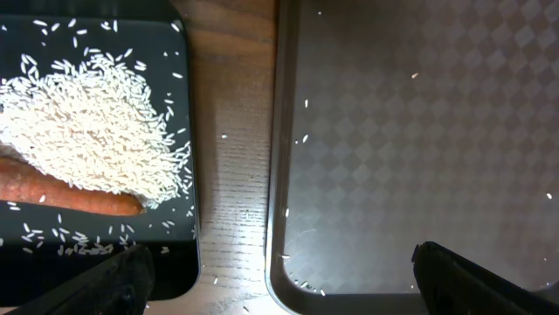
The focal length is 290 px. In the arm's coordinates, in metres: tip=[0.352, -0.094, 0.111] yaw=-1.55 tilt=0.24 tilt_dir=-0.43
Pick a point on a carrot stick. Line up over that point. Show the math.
Carrot stick: at (24, 183)
Where the gripper would land: (263, 165)
Offset right in the picture ≈ -0.152 m
Offset up in the picture ≈ -0.004 m
Picture right, in the arm's axes = (cos(yaw), sin(yaw)) = (cos(-1.55), sin(-1.55)) = (0.021, -1.000)
Picture up, in the arm's axes = (-sin(yaw), cos(yaw)) = (1.000, 0.021)
Move = offset right · picture right + offset up · picture up = -0.152 · (0.021, -1.000) + (-0.004) · (1.000, 0.021) = (-0.007, 0.152) m
Target = tip + move = (0.352, -0.094) + (-0.007, 0.152) = (0.345, 0.058) m
Length of the move = √((-0.007)² + 0.152²) = 0.152 m
Lined up already (within 0.02 m)? 0.152 ≥ 0.02, so no
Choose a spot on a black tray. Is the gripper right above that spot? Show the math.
Black tray: at (37, 271)
Where the gripper would land: (263, 165)
Offset right in the picture ≈ -0.167 m
Offset up in the picture ≈ -0.076 m
Picture right, in the arm's axes = (cos(yaw), sin(yaw)) = (cos(-1.55), sin(-1.55)) = (0.021, -1.000)
Picture up, in the arm's axes = (-sin(yaw), cos(yaw)) = (1.000, 0.021)
Move = offset right · picture right + offset up · picture up = -0.167 · (0.021, -1.000) + (-0.076) · (1.000, 0.021) = (-0.080, 0.165) m
Target = tip + move = (0.352, -0.094) + (-0.080, 0.165) = (0.272, 0.071) m
Length of the move = √((-0.080)² + 0.165²) = 0.183 m
Lined up (within 0.02 m)? 0.183 ≥ 0.02, so no
